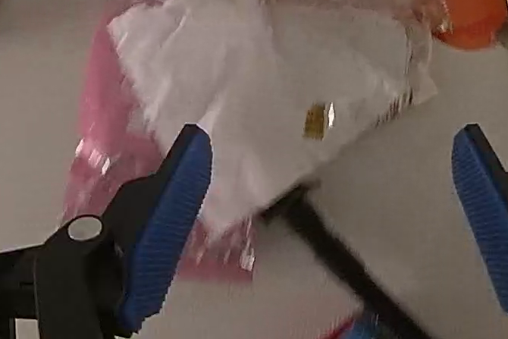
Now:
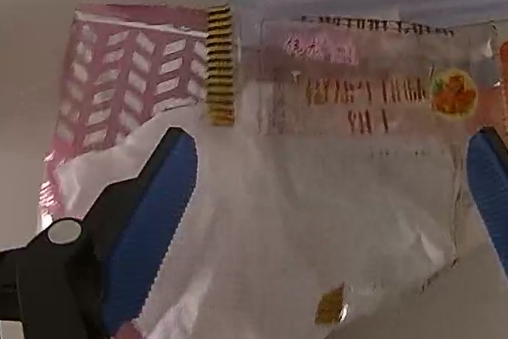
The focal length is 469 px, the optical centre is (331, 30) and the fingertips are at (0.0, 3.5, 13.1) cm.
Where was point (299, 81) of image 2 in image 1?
out of view
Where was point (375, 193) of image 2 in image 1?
[346, 51]
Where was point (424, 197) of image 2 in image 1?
[384, 55]
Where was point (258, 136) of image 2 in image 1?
[260, 6]
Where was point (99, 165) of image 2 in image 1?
[144, 17]
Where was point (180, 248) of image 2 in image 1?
[201, 84]
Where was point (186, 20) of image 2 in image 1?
out of view
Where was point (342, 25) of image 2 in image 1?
out of view
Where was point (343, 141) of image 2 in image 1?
[321, 10]
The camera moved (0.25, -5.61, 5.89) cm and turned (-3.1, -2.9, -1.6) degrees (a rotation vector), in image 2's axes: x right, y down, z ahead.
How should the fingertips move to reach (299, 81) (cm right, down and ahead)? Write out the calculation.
In image 1: out of view, so can't triangulate
Depth by eye ~ 14.7 cm
Right of the camera = (x - centre x) * depth / focal length = (299 - 331) * 14.7 / 469 = -1.0 cm
Down from the camera = (y - centre y) * depth / focal length = (81 - 30) * 14.7 / 469 = 1.6 cm
From the fingertips = (right, down, depth) - fingertips = (-1.0, 1.6, 14.7) - (0.0, 3.5, 13.1) = (-1.0, -1.9, 1.6) cm
Between the fingers? no
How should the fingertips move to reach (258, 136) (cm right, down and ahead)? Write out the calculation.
In image 1: (260, 6)
Lens distortion: small
With the camera's turn undone = (260, 6) rotated by (3.1, 2.9, 1.6) degrees = (285, -21)
Parallax in y = -21 - 136 = -157 px
Pixels from centre = -21 - 30 = -51 px
Depth = (focal length * move down - pixels from centre * move ahead) / parallax = (469 * (-5.61) - (-51) * 5.89) / (-157) = (-2631.09 - (-300.39)) / (-157) = -2330.7 / (-157) = 14.8 cm
Right of the camera = (x - centre x) * depth / focal length = (258 - 331) * 14.8 / 469 = -2.3 cm
Down from the camera = (y - centre y) * depth / focal length = (136 - 30) * 14.8 / 469 = 3.3 cm
From the fingertips = (right, down, depth) - fingertips = (-2.3, 3.3, 14.8) - (0.0, 3.5, 13.1) = (-2.3, -0.2, 1.7) cm
Between the fingers? no
